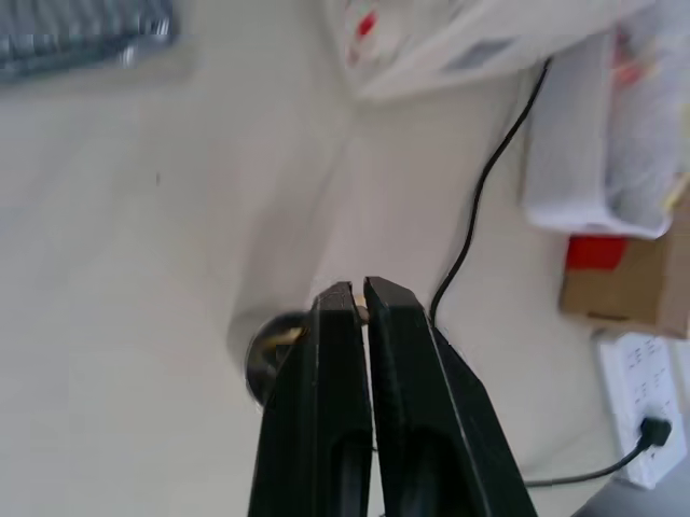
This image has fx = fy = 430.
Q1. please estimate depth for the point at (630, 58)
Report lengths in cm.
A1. 38.2

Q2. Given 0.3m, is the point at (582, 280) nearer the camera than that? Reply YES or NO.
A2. NO.

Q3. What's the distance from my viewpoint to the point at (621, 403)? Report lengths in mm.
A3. 505

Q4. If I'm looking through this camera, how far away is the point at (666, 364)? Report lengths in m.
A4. 0.544

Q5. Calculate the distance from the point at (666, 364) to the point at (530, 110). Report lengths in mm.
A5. 384

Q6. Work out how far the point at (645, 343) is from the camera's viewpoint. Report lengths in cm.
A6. 52.2

